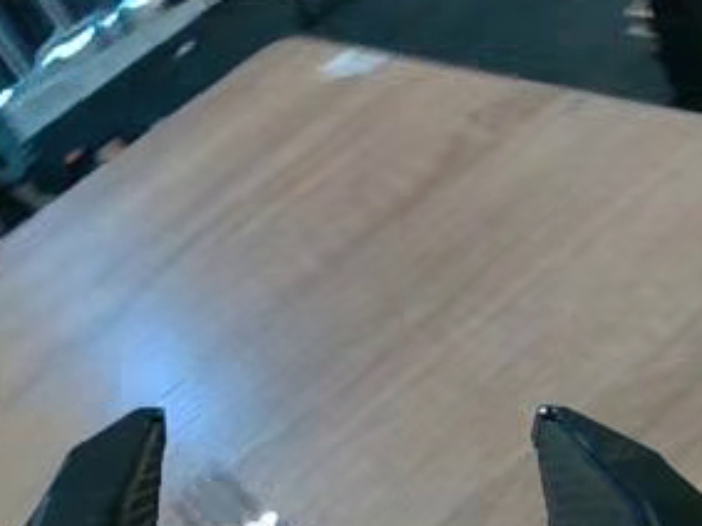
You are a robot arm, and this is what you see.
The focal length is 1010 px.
| depth reading for the spot at pixel <117, 306> | 493 mm |
| the spot at pixel <623, 475> distance to camera | 91 mm |
| spatial distance the spot at pixel <596, 286> to the spot at pixel <189, 259> | 234 mm |
| the spot at pixel <256, 147> depth from viewpoint | 576 mm |
